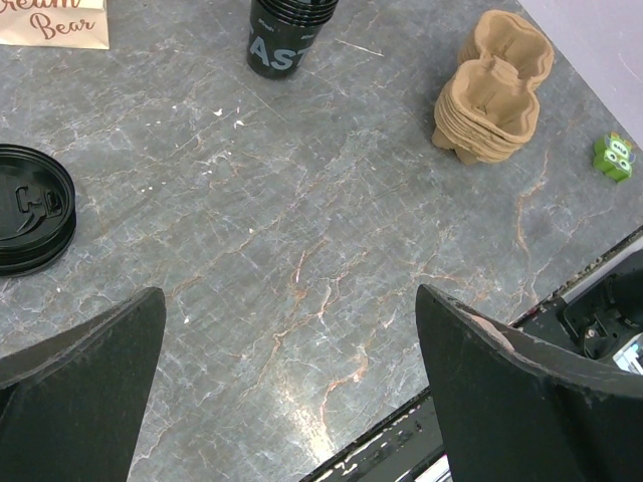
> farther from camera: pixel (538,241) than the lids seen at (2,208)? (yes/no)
yes
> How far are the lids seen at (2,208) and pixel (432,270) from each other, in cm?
40.0 centimeters
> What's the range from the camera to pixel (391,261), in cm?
46.4 centimeters
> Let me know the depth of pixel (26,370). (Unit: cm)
7.7 centimeters
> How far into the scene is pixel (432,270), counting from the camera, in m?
0.477 meters
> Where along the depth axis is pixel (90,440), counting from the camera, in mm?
91 millimeters
